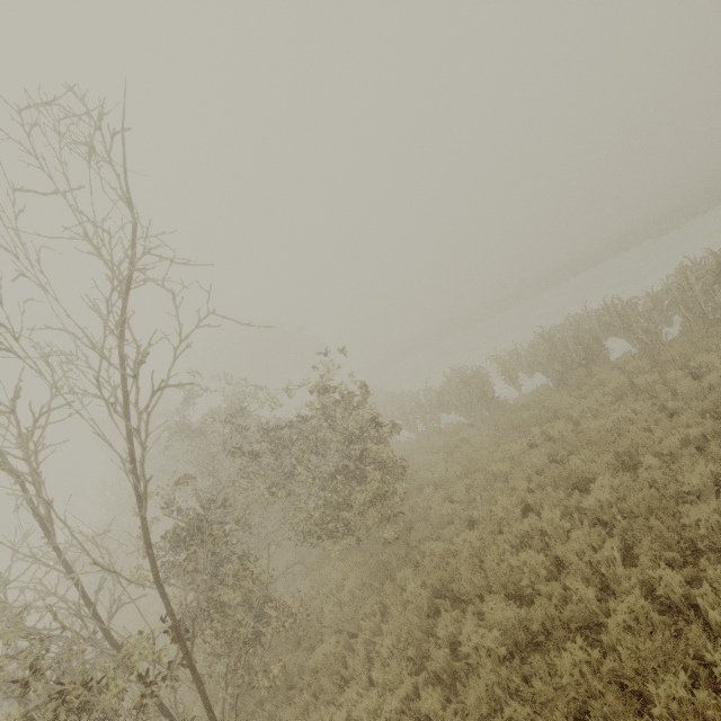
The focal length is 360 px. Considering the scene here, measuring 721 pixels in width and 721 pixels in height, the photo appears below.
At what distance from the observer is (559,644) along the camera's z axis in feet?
15.4

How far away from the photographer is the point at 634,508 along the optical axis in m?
5.71

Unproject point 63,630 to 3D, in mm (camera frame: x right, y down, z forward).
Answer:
(-3242, 2947, 3938)

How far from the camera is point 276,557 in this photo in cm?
1269

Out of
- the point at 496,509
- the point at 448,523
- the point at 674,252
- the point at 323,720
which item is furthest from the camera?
the point at 674,252

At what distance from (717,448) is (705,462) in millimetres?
290

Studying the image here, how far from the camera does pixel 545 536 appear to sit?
6637 mm

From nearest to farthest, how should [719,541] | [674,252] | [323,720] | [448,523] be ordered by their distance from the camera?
[719,541] → [323,720] → [448,523] → [674,252]

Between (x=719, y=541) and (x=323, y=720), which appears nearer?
(x=719, y=541)

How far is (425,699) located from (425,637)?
1132 millimetres

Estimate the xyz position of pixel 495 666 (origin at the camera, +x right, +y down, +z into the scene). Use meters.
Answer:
(1.75, 3.98, 4.70)

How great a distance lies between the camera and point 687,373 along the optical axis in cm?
874

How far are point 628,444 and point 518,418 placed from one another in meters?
4.22

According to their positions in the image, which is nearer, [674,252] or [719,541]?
[719,541]

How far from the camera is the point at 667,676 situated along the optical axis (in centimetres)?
365

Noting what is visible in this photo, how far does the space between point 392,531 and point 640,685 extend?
498cm

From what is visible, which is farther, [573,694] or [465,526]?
[465,526]

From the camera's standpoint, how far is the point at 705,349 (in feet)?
31.1

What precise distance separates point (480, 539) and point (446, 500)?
1.66 m

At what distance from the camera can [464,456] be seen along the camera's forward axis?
11836 mm

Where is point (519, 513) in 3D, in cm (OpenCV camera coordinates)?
(331, 317, 748)
